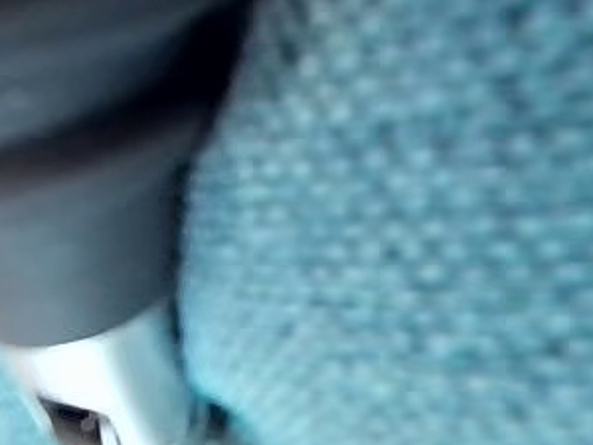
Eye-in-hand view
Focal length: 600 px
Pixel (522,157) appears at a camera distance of 0.063 meters.
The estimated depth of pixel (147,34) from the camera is 0.063 meters.
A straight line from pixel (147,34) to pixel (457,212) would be 0.038 meters long.
